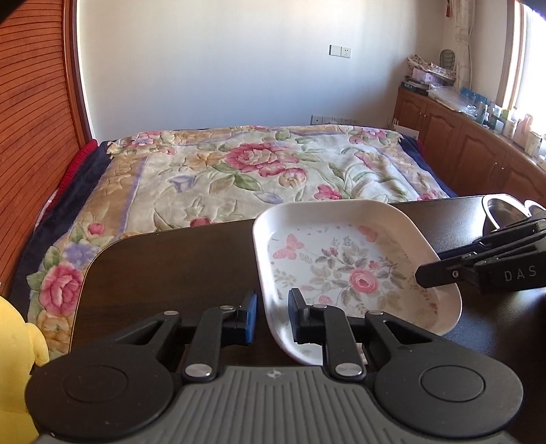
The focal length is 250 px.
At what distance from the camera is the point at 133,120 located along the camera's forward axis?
5.132 feet

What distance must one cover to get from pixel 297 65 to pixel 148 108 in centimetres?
114.2

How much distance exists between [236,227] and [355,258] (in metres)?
0.108

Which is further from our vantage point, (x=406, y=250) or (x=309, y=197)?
(x=309, y=197)

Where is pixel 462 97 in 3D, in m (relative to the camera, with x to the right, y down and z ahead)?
(1.379, -1.030, 1.273)

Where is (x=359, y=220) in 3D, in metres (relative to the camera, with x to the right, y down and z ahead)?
(0.080, -0.016, 0.234)

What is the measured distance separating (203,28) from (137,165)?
1.241 meters

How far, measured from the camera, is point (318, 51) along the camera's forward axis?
4.866 ft

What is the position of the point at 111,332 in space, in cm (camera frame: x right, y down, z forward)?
(-11.7, 6.7, 14.4)

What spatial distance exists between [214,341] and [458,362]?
0.075 m

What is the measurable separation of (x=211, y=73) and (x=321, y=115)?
917mm

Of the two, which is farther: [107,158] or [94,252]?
[107,158]

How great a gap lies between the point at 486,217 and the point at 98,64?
2.194 m

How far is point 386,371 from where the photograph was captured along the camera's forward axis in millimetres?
56

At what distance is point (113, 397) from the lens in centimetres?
4.2

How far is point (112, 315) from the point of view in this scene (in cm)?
15.5

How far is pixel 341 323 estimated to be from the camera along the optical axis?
87 millimetres

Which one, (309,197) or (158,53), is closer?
(309,197)

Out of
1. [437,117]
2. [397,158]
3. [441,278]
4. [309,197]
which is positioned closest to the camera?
[441,278]

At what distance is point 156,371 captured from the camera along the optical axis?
5.5 cm

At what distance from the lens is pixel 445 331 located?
135mm

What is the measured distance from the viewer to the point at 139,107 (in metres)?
1.517

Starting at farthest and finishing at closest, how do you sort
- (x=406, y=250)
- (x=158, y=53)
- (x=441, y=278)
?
1. (x=158, y=53)
2. (x=406, y=250)
3. (x=441, y=278)
